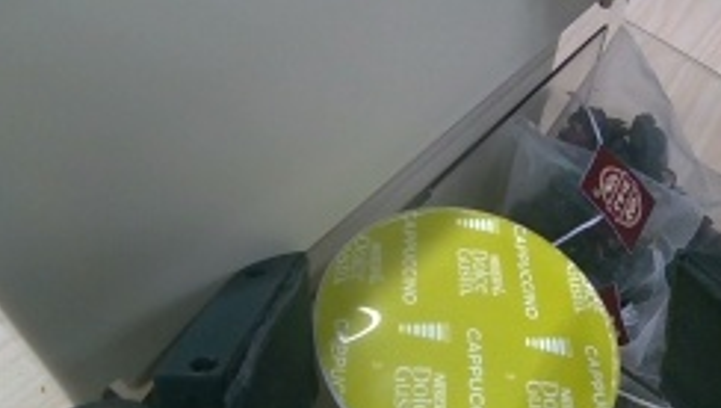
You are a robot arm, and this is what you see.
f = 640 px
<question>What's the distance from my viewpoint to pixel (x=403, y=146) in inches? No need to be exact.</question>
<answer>It's about 5 in away.</answer>
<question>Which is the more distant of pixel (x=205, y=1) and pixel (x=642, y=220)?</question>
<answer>Pixel (x=642, y=220), it's more distant.</answer>
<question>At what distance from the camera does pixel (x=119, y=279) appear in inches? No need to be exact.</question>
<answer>Roughly 3 in.</answer>
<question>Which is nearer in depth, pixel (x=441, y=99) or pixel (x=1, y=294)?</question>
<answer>Pixel (x=1, y=294).</answer>
